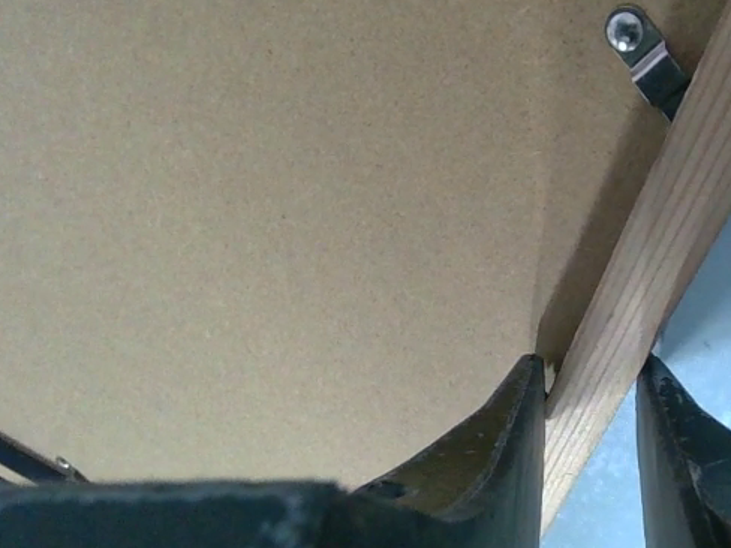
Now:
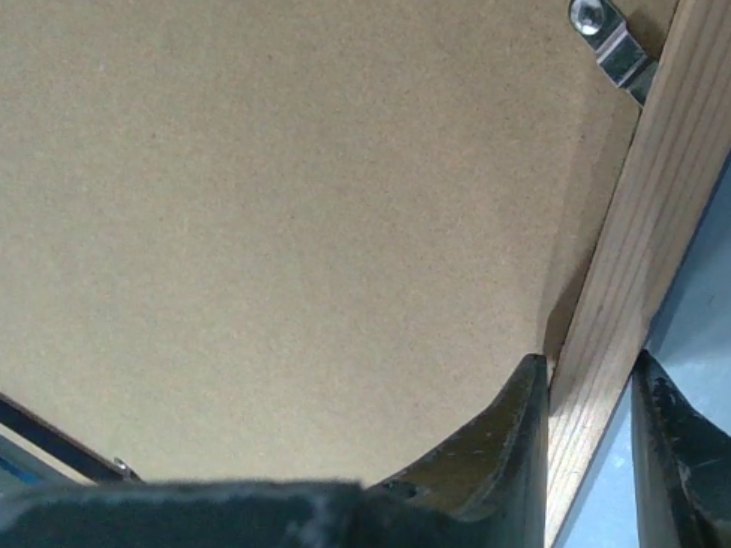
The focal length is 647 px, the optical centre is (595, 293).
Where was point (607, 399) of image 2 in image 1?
moved
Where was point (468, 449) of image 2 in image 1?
on the gripper
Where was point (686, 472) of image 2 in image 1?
on the gripper
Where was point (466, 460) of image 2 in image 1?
on the gripper
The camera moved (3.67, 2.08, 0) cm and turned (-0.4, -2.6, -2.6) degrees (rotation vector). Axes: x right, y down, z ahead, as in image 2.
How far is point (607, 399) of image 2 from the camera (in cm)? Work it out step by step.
In image 1: it moved, so can't triangulate
Estimated depth ≈ 11.2 cm
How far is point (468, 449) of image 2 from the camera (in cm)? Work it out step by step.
In image 1: it moves with the camera, so can't triangulate
Estimated depth ≈ 9.2 cm
